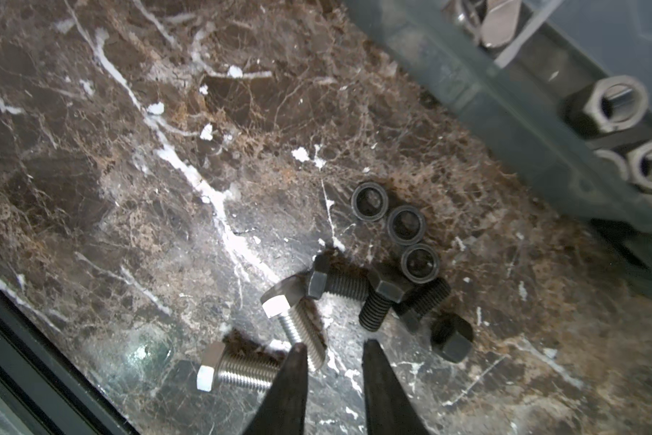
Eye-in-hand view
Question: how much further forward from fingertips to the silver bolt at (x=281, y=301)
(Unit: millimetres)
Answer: 37 mm

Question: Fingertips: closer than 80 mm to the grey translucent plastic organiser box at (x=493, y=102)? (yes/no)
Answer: no

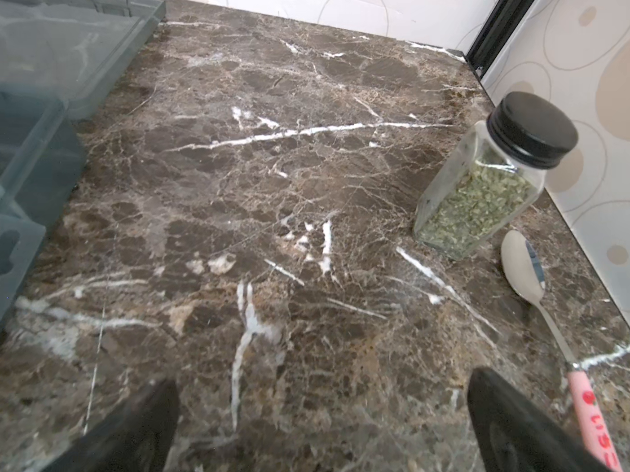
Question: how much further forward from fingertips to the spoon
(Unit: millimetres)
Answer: 123 mm

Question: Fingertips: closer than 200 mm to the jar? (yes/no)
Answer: yes

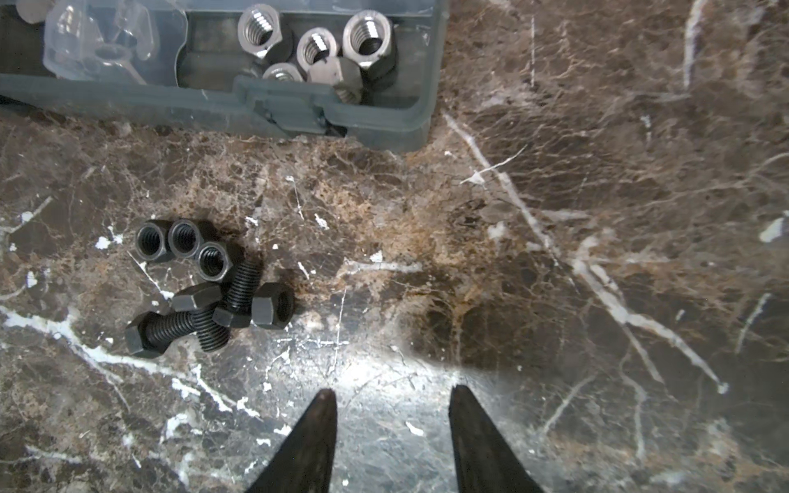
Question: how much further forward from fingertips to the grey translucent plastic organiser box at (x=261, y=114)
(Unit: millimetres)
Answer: 60 mm

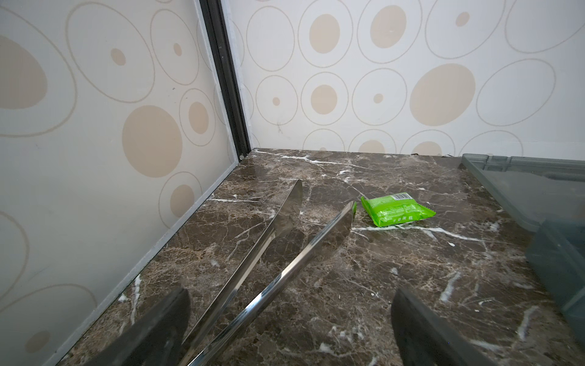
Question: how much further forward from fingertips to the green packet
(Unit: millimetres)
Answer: 164 mm

